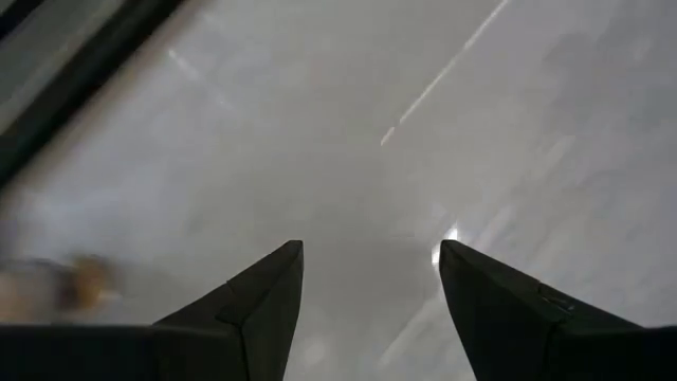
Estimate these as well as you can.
1. Along the viewing direction, how far away is the point at [417, 116]?
About 23.1 centimeters from the camera.
2. Along the viewing direction, how far away is the point at [317, 159]?
About 22.9 centimeters from the camera.
3. Along the viewing direction, how far away is the point at [646, 148]?
About 22.7 centimeters from the camera.
4. Along the viewing direction, how far away is the point at [545, 235]?
About 22.2 centimeters from the camera.
5. Along the viewing direction, how far away is the point at [234, 131]?
About 23.2 centimeters from the camera.
